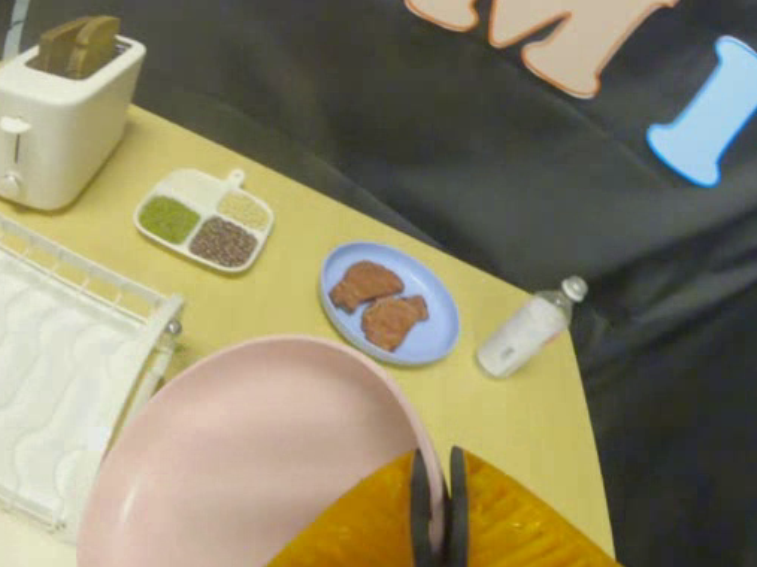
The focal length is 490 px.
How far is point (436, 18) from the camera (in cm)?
65.8
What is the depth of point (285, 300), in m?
0.590
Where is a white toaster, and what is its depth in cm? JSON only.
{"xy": [58, 115], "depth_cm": 35.7}
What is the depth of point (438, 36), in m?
0.677
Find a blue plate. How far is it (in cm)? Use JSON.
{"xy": [430, 339], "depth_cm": 66.3}
